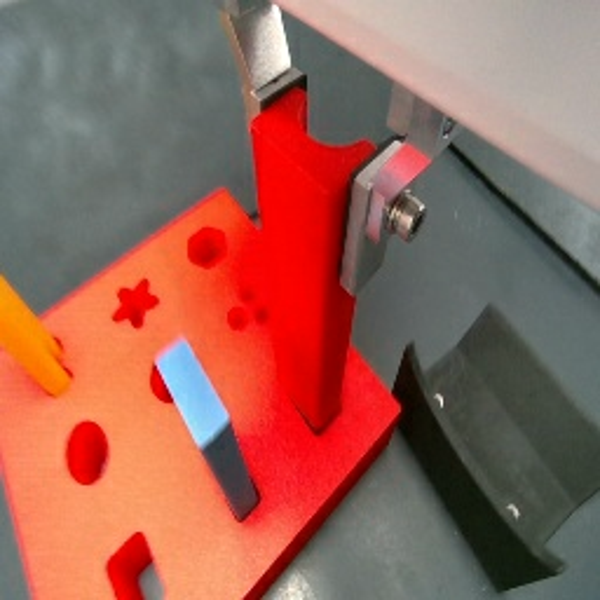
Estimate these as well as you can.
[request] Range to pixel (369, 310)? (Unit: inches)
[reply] 13.8 inches
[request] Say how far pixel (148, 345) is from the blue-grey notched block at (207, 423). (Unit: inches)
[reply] 6.1 inches
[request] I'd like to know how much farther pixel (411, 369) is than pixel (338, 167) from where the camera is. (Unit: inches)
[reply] 5.3 inches
